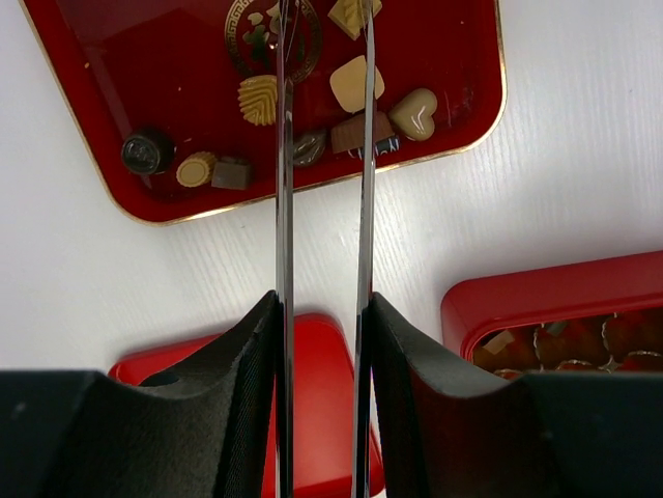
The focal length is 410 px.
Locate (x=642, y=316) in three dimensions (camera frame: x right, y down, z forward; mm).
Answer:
(204, 43, 264)

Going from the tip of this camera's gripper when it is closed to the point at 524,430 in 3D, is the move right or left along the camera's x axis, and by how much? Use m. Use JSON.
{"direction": "right", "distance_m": 0.020}

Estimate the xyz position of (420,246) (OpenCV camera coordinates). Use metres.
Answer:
(0.059, -0.003, 0.275)

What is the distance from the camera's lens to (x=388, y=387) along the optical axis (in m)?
0.090

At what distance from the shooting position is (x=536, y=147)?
0.252 metres

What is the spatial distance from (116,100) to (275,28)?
0.104m

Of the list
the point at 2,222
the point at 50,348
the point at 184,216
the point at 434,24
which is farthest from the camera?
the point at 50,348

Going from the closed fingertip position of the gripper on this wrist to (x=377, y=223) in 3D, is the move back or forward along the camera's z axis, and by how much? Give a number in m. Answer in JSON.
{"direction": "forward", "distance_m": 0.120}

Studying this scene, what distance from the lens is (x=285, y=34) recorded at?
22.7 centimetres

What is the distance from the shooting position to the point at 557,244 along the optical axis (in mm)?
275

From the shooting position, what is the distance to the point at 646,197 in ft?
0.861

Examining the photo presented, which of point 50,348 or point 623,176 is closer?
point 623,176

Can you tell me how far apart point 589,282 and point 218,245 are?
0.242 metres

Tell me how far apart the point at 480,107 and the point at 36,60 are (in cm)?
26.0

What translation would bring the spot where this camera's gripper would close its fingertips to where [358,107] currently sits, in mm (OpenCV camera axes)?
(18, -100, 81)

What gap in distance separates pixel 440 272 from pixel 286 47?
173 mm

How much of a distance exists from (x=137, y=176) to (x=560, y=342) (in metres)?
0.298

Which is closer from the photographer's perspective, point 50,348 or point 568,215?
point 568,215

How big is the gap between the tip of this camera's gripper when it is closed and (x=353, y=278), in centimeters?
13.7

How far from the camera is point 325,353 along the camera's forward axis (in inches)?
11.88

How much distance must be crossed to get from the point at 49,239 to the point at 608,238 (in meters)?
0.381

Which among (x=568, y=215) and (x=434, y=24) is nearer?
(x=434, y=24)

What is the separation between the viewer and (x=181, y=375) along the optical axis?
0.075 meters

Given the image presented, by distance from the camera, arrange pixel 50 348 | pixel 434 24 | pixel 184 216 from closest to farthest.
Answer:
1. pixel 434 24
2. pixel 184 216
3. pixel 50 348

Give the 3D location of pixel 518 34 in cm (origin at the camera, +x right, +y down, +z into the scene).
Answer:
(10.6, -12.3, 22.9)

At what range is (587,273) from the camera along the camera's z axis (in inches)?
10.42

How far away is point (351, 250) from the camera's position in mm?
277
